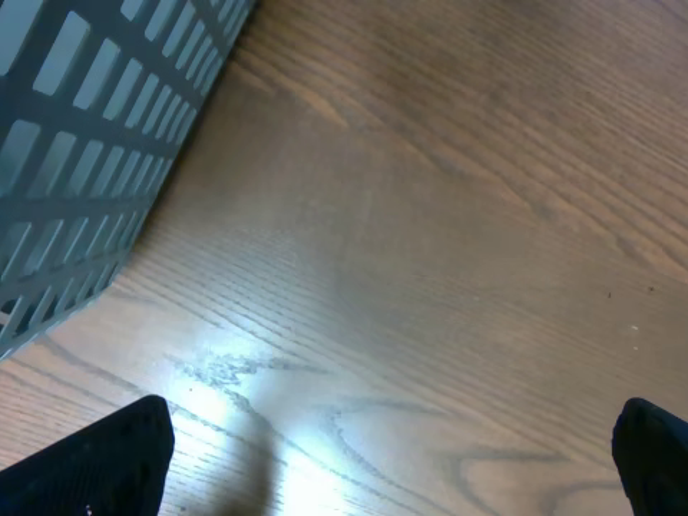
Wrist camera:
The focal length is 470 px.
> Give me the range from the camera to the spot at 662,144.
about 14.4 inches
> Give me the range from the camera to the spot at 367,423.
about 15.1 inches
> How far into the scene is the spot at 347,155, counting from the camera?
about 14.3 inches
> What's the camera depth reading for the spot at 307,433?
about 15.1 inches
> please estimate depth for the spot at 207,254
about 14.5 inches
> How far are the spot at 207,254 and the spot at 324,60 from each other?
about 6.8 inches
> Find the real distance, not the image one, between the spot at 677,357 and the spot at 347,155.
about 13.3 inches
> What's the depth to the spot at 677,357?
about 15.1 inches
